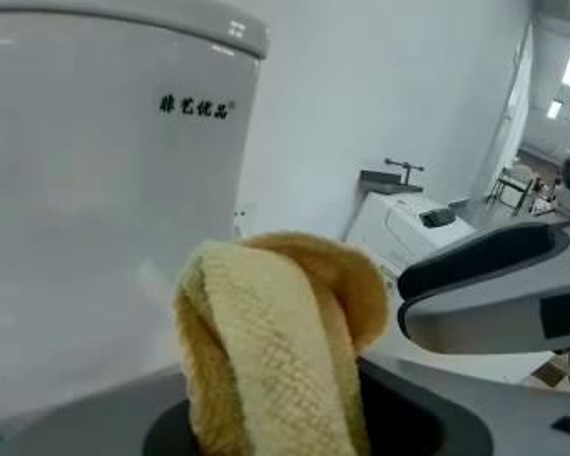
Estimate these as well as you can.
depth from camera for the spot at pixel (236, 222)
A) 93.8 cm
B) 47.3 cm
B
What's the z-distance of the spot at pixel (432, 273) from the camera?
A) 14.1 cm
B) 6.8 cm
A
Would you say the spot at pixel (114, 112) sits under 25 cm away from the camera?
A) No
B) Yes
B
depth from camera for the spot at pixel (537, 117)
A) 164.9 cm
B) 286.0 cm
B
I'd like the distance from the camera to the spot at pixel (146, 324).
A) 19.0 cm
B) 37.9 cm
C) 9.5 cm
A
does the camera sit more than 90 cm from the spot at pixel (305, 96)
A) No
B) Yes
A
